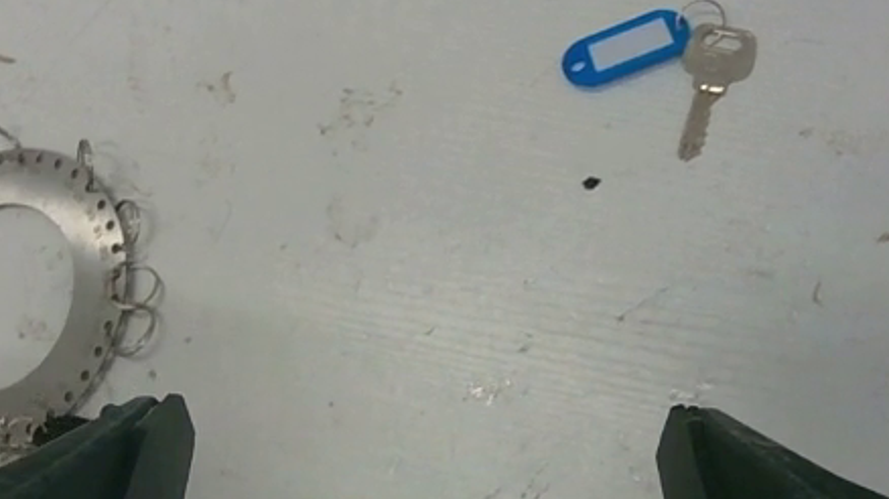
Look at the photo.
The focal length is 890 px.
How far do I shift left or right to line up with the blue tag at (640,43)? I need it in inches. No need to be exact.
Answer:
3in to the right, approximately.
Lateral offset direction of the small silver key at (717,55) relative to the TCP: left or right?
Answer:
It's right for the small silver key at (717,55).
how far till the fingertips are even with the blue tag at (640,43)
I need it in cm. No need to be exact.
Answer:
Around 21cm forward.
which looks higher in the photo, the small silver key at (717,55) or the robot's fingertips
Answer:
The small silver key at (717,55) is higher in the photo.
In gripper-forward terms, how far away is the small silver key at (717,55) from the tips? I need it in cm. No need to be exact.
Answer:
About 20cm along the axis.
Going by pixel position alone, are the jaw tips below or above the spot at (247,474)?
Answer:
In the photo, the jaw tips are above the spot at (247,474).
